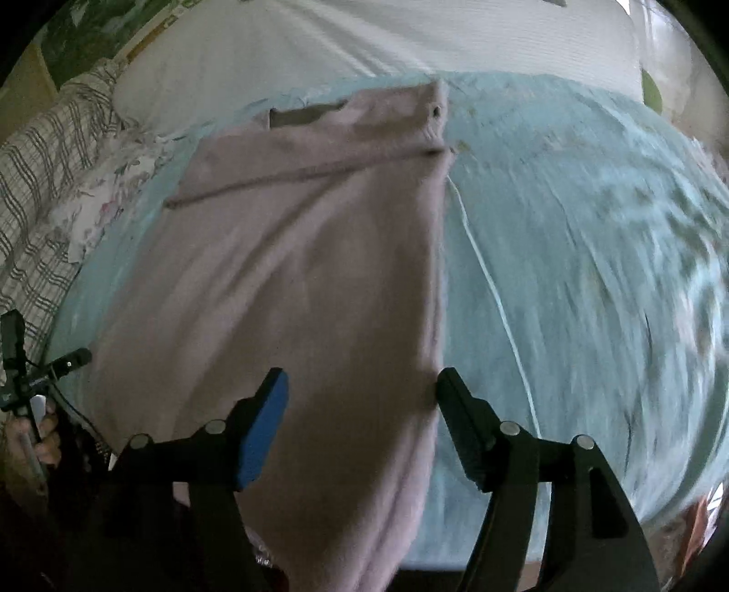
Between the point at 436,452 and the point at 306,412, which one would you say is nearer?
the point at 436,452

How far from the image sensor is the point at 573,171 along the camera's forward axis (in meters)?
0.20

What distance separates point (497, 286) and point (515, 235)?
0.05m

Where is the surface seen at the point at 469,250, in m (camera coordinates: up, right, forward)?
(0.036, 0.073, 0.181)

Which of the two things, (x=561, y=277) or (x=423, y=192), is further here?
(x=423, y=192)

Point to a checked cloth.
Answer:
[40, 181]

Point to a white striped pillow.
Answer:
(365, 40)

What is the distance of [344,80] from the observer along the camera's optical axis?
0.45m

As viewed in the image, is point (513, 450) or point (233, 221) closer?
point (513, 450)

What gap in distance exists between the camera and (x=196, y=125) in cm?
54.1

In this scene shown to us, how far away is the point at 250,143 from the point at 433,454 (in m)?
0.48

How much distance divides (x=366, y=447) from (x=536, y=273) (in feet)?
0.48

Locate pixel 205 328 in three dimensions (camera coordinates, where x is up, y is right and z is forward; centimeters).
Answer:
(-2.2, -13.3, 21.0)

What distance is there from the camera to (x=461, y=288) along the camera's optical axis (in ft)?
0.55

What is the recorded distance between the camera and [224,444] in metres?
0.07

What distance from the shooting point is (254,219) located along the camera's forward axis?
277mm

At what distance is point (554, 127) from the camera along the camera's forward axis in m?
0.25

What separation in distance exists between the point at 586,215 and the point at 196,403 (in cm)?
34.3

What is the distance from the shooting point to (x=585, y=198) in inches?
7.12
